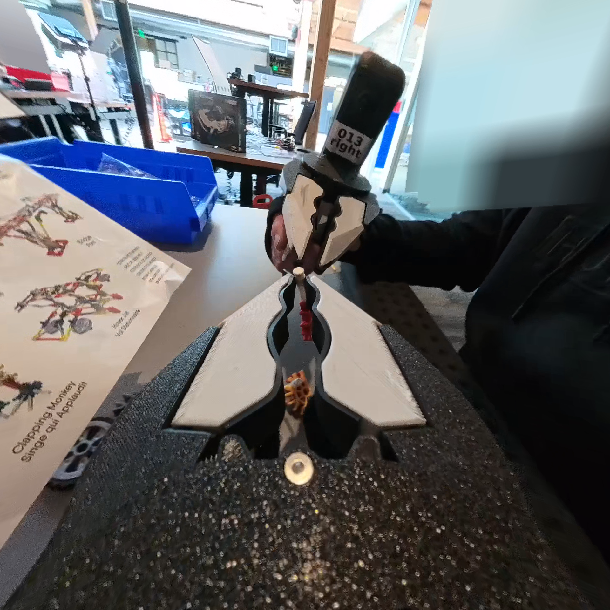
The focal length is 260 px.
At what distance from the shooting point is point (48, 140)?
1.520ft

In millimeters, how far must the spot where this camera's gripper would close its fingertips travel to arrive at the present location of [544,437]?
239

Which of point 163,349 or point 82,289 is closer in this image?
point 82,289

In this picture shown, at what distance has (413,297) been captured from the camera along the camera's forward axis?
368mm

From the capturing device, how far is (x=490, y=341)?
0.883ft

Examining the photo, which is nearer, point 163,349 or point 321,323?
point 321,323

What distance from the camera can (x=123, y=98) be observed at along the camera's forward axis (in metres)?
3.103

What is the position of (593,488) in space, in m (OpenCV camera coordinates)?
(0.208, 0.132, 0.184)

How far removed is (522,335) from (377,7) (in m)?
6.806

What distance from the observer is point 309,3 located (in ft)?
13.169

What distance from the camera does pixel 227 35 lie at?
4.327 meters

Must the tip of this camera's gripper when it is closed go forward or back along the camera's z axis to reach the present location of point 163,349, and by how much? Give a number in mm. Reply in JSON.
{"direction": "forward", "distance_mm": 108}

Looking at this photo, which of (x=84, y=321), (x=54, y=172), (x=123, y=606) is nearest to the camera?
(x=123, y=606)

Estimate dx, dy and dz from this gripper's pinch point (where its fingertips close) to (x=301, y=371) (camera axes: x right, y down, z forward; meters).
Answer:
(-0.003, 0.078, 0.086)

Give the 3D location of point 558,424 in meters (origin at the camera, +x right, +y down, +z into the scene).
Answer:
(0.201, 0.095, 0.203)

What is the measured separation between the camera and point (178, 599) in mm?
37

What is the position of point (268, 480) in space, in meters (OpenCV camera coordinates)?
(-0.007, 0.034, 0.049)

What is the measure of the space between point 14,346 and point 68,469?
0.130 meters

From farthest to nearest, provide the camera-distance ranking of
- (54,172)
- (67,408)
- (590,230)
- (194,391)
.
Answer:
(54,172)
(590,230)
(67,408)
(194,391)

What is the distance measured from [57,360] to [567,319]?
33.2 cm

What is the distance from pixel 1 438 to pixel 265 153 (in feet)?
6.121

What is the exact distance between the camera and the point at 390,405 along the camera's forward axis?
2.66 inches

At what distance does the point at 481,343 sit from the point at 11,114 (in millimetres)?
486

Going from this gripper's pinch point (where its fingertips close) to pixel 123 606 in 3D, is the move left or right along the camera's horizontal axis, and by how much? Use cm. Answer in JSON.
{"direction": "left", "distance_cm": 2.6}

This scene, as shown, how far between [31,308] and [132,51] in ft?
5.048

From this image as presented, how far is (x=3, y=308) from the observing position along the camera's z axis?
0.100 meters

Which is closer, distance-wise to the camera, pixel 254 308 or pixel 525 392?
pixel 254 308
